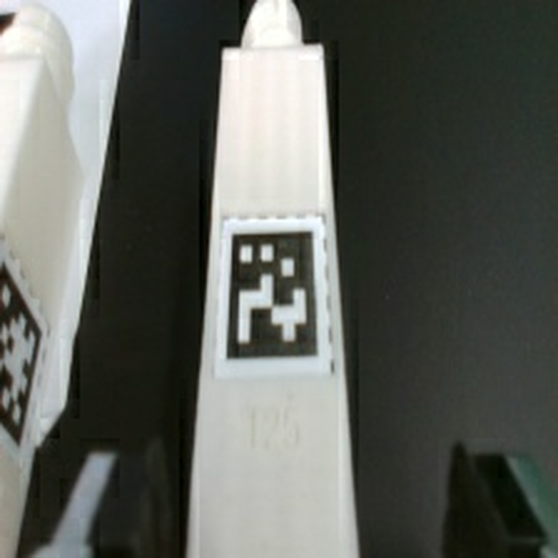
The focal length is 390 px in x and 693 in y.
How far is point x=210, y=158 from where the picture was taken (cm)? Tell me briefly.
Point x=210, y=158 sits 14.9 cm from the camera.
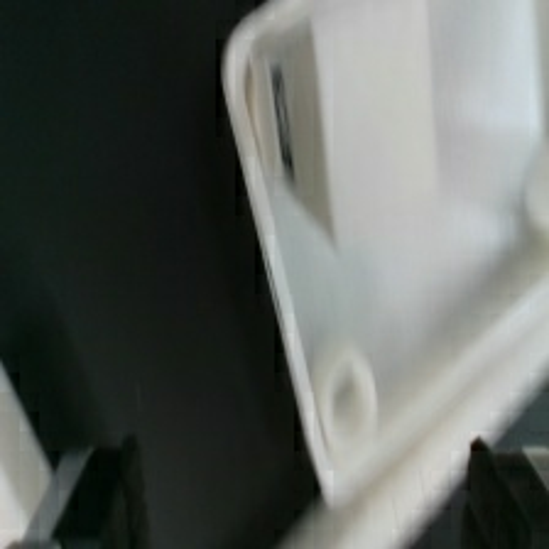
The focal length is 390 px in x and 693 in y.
How far is point x=459, y=202 from where the picture was taken (cm)? Tell me briefly.
Point x=459, y=202 sits 25.7 cm from the camera.
